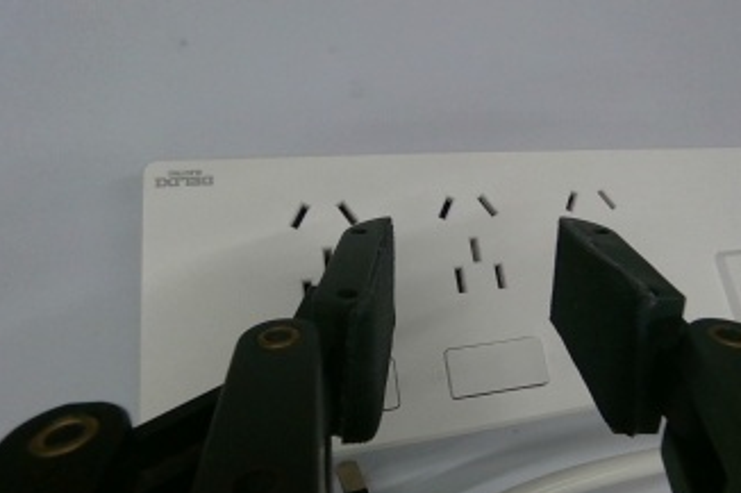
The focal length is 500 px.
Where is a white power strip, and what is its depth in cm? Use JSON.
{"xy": [244, 216], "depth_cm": 13.7}
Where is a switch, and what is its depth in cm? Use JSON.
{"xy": [498, 366], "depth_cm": 13.9}
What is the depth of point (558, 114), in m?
0.204
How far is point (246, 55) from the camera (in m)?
0.180
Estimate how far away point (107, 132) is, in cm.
16.0
